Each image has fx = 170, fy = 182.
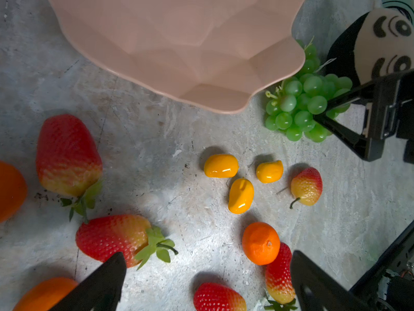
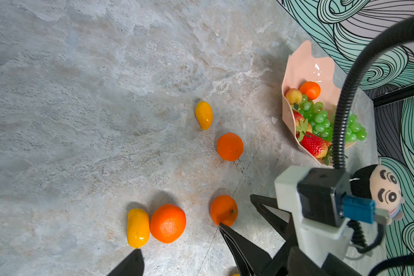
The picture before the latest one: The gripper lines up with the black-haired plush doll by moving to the right.
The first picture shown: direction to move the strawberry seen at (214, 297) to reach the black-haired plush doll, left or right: right
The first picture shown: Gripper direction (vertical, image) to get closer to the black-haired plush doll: up.
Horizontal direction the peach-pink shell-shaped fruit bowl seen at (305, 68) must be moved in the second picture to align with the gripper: left.
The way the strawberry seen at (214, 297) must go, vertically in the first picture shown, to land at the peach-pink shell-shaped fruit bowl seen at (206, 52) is up.
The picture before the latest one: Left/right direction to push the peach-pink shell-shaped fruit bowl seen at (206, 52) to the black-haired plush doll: right.
